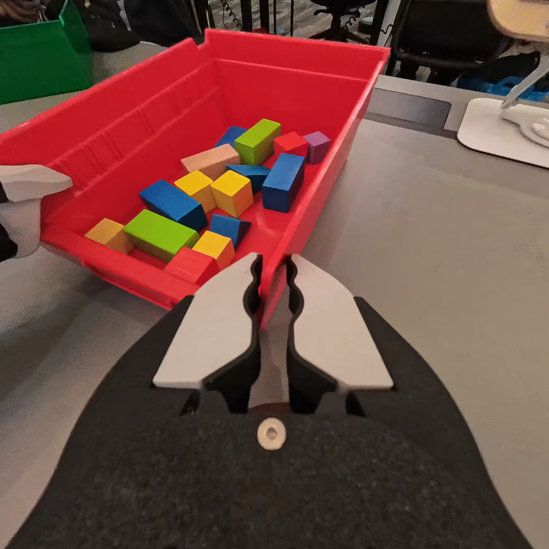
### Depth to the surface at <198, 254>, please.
around 18.4 cm

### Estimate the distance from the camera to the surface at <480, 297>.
around 19.8 cm

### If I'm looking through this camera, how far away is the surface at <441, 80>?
around 154.7 cm

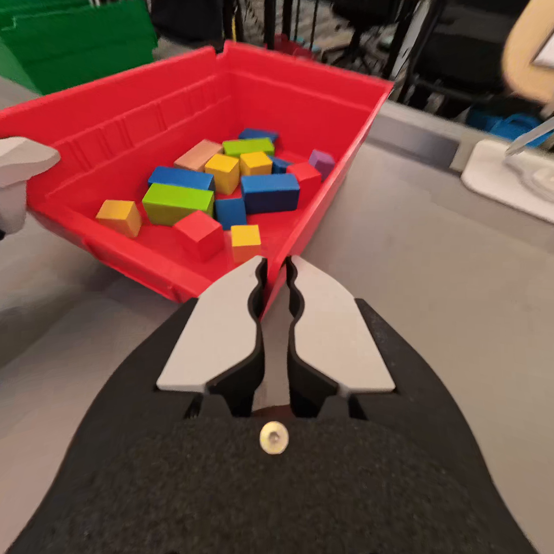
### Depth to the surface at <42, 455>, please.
around 14.8 cm

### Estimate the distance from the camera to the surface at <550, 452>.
around 16.6 cm

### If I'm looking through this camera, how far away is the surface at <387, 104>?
around 45.9 cm

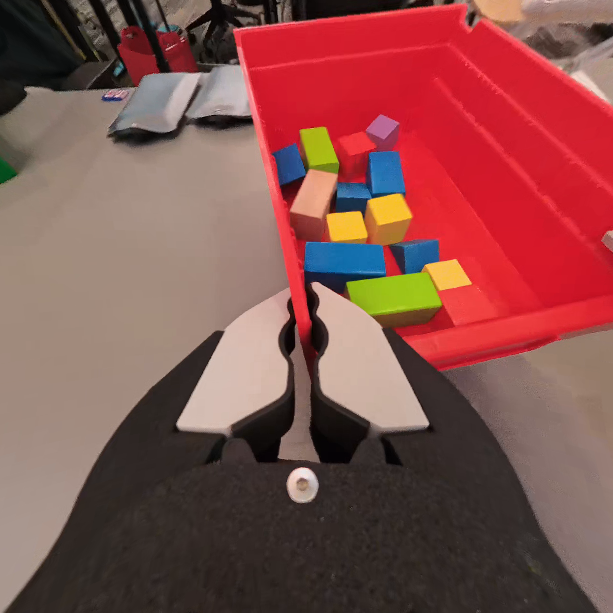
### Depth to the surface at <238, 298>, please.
around 26.5 cm

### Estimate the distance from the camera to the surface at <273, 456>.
around 19.7 cm

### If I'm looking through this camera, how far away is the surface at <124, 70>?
around 210.7 cm

